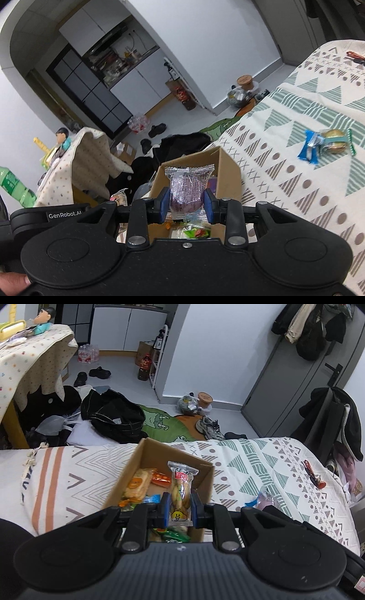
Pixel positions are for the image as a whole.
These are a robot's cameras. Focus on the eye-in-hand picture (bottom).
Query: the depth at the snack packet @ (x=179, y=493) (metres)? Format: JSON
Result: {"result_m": 0.144}
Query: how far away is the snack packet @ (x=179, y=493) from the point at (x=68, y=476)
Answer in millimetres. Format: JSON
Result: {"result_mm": 291}
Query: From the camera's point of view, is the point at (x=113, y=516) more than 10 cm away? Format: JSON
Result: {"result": false}
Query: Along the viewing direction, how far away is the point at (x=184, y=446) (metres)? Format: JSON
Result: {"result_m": 0.464}
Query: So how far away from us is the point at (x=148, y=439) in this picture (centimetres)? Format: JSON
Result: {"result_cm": 32.2}
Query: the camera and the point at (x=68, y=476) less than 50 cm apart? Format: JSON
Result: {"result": true}
